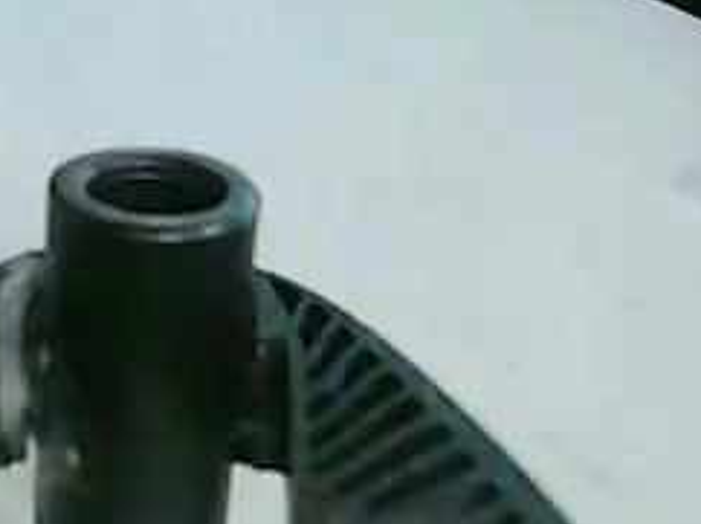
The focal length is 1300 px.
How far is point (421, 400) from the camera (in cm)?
11.1
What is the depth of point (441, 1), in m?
0.46
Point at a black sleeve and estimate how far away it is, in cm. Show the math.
Location: (152, 357)
Opposite edges: (23, 345), (255, 383)
Apparent size = √((255 − 23)² + (383 − 345)²) = 235 px
Physical size ≈ 2.3 cm
Depth = focal length × physical size / apparent size = 1300 × 2.3 / 235 = 12.7 cm
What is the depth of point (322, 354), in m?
0.12
